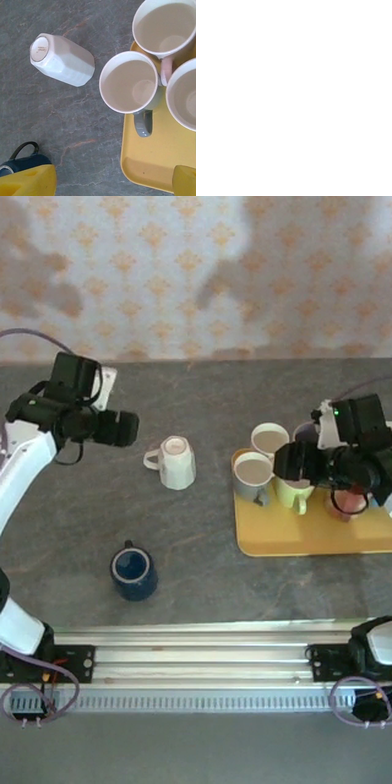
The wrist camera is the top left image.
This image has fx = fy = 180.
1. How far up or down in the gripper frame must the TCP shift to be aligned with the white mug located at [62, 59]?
Just 1.3cm up.
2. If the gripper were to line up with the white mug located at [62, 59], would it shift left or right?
Pretty sure it's left.
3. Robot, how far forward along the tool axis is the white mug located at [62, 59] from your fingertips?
Around 23.6cm forward.
